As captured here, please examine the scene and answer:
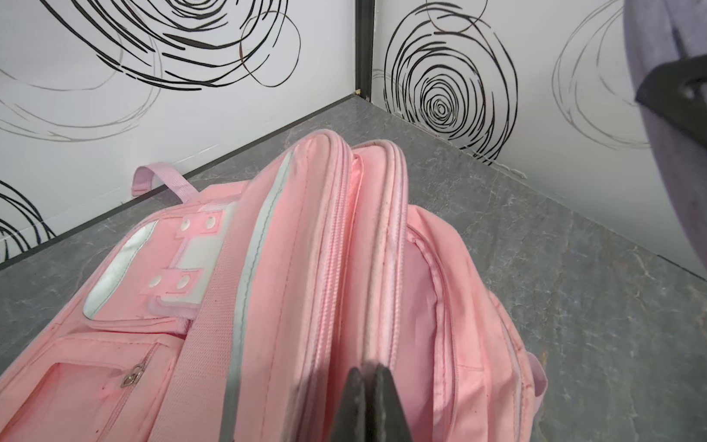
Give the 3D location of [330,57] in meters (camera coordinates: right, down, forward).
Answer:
(-0.048, -0.327, 0.616)

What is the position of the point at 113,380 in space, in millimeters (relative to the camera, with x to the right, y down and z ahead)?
(-182, 113, 234)

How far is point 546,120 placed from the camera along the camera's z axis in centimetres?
45.9

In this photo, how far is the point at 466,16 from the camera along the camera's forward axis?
47.3cm

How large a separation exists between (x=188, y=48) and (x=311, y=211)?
44.9 centimetres

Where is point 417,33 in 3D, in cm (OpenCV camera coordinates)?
(12.7, -34.4, 55.5)

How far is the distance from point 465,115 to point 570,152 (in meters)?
0.196

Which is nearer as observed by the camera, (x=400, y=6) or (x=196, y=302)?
(x=196, y=302)

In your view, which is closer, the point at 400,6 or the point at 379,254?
the point at 379,254

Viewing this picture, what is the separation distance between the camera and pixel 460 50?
50.8 cm

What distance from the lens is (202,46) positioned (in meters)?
0.457

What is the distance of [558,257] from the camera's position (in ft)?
1.261

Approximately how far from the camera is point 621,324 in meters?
0.325

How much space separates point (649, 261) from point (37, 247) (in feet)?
2.801

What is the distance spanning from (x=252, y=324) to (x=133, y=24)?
458 mm

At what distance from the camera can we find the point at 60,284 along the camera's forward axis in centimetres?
37.8

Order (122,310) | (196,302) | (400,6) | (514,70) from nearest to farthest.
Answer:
(196,302), (122,310), (514,70), (400,6)

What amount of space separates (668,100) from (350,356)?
16.9 centimetres

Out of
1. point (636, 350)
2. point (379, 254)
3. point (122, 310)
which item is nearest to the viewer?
point (379, 254)

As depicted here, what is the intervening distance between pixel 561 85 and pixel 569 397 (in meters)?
0.398

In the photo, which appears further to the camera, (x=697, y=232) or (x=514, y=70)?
(x=514, y=70)

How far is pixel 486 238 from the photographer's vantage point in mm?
407

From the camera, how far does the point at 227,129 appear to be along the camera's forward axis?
21.47 inches
